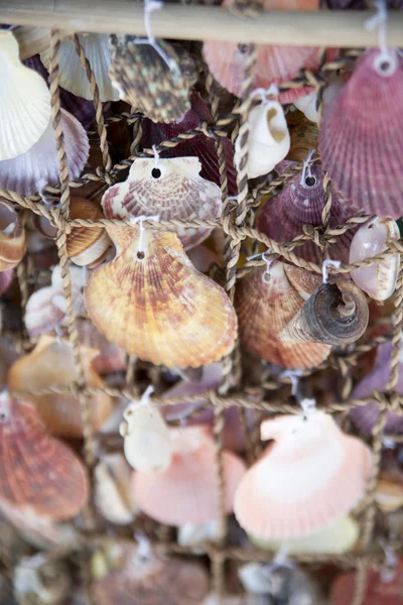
The width of the white scallop shell seen at (166, 195) is 3 centimetres.
The estimated width of the pink scallop shell seen at (301, 478) is 4 centimetres.
The actual length of the seashell seen at (159, 301) is close to 5 centimetres.
Between the small white shell seen at (368, 249) and the pink scallop shell seen at (301, 478), the more distant from the lens is the pink scallop shell.
The distance of the purple scallop shell seen at (192, 144) from the pink scallop shell seen at (301, 478) is about 12 centimetres.
